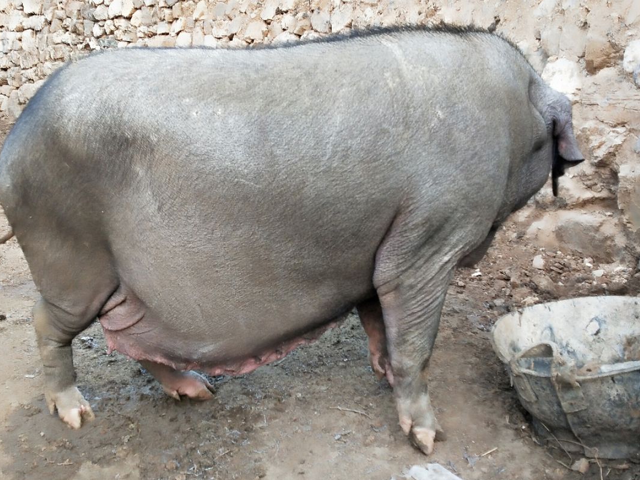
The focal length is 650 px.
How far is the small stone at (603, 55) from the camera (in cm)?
437.1
